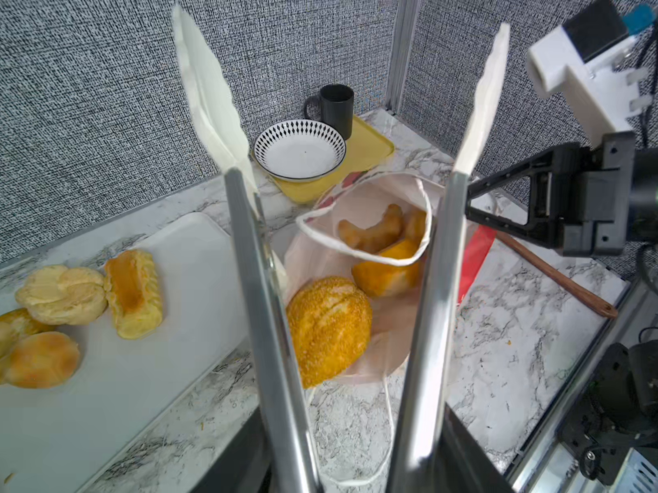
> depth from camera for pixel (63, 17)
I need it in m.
0.432 metres
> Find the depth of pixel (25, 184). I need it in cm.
49.3 centimetres
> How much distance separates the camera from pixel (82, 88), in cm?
47.7 centimetres
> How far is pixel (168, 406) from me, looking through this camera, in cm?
37.8 centimetres
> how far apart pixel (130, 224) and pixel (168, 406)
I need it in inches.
13.0 inches
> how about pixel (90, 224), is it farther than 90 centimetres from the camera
no
